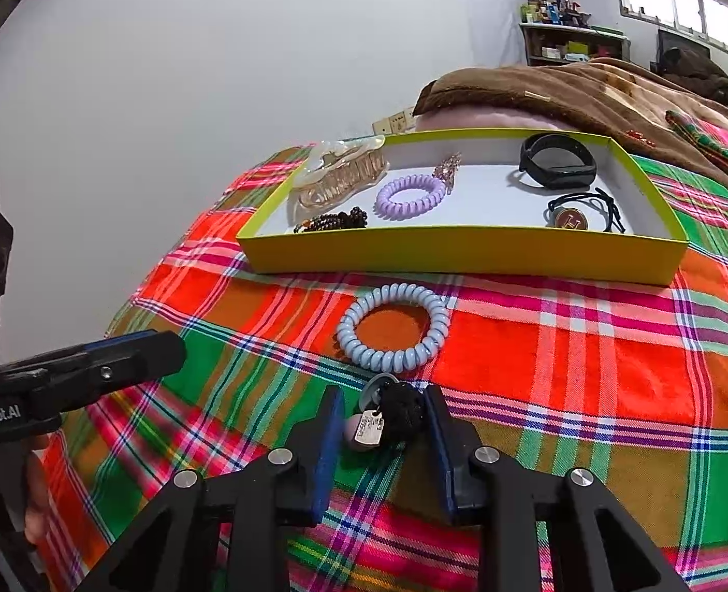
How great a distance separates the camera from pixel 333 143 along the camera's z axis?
0.261m

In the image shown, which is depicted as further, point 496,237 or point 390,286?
point 390,286

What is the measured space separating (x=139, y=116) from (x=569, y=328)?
98.7cm

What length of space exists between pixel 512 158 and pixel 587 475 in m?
0.257

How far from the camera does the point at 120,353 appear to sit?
9.7cm

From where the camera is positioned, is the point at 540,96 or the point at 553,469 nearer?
the point at 553,469

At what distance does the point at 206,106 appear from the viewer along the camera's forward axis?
71.4cm

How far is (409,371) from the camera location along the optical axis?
0.443ft

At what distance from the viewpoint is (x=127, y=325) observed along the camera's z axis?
237 mm

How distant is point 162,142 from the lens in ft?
2.220

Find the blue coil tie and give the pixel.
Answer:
[392, 328]

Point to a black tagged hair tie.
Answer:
[392, 418]

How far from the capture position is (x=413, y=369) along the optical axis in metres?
0.133

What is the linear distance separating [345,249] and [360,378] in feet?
0.244

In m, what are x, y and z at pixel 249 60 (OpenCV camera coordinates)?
(-0.351, -0.712, 0.721)

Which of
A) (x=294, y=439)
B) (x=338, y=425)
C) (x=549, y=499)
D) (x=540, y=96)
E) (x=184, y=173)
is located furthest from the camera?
(x=184, y=173)

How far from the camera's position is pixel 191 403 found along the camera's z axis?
15.9 cm

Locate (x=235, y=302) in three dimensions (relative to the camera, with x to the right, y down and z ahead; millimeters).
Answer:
(-89, 4, 208)

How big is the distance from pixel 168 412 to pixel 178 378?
2.4 cm
